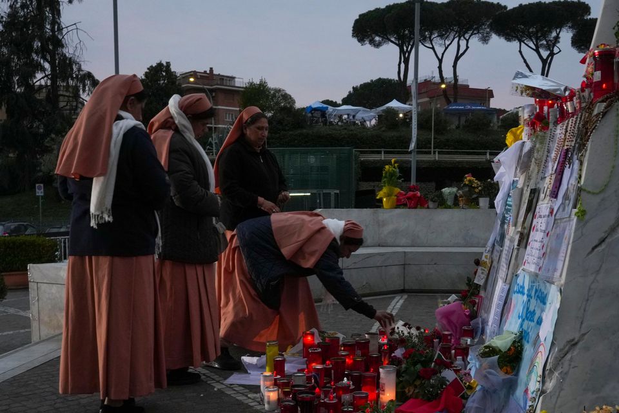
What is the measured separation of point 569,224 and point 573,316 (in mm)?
439

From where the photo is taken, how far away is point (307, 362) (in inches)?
171

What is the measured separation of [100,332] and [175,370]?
100cm

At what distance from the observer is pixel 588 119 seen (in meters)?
3.19

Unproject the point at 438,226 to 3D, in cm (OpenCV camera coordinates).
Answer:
(200, 31, 1019)

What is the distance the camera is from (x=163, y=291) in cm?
440

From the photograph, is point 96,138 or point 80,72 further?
point 80,72

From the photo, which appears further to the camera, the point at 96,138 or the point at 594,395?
the point at 96,138

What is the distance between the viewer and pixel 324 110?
49.6 metres

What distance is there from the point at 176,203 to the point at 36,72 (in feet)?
120

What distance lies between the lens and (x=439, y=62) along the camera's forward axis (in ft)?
204

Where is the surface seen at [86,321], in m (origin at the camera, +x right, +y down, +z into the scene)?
(-1.25, 0.64, 3.68)

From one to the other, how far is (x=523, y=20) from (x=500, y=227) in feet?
188

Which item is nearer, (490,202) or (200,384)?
(200,384)

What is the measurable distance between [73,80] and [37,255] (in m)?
23.8

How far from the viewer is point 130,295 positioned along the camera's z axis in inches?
143

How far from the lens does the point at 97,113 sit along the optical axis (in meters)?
3.58

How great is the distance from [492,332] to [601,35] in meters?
2.00

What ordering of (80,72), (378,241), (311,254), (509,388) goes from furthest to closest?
1. (80,72)
2. (378,241)
3. (311,254)
4. (509,388)

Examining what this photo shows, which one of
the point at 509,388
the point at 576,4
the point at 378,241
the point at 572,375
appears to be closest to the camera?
the point at 572,375

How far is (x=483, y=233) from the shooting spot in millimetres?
10148

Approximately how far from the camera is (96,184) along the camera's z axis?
3.55 meters

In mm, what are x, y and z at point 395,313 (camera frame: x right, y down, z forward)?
(1001, 1241, 7637)
